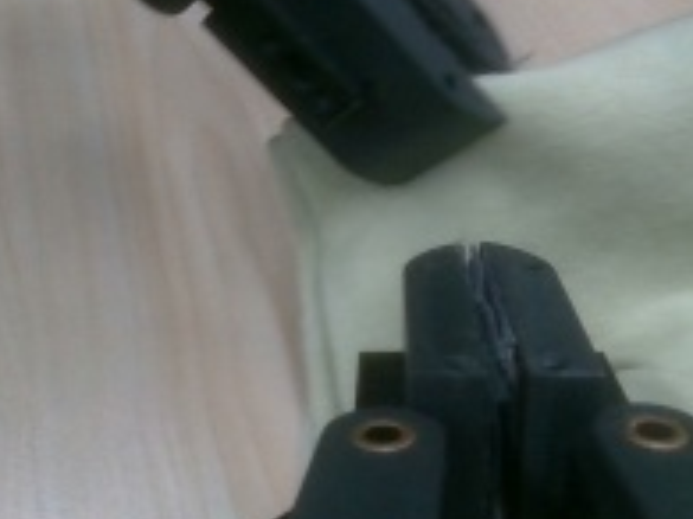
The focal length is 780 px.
- distance from camera to the surface at (183, 474): 0.142 m.
- the surface at (183, 147) or the surface at (637, 94) in front: The surface at (637, 94).
- depth at the surface at (449, 172): 0.108 m.
- foreground pick, the surface at (76, 261) vs the surface at (673, 371): The surface at (673, 371).
- 3D dist the surface at (414, 30) to the surface at (673, 371): 0.058 m.
- the surface at (414, 30) distance from lens: 0.106 m.
- distance the surface at (183, 147) to the surface at (449, 172): 0.097 m.
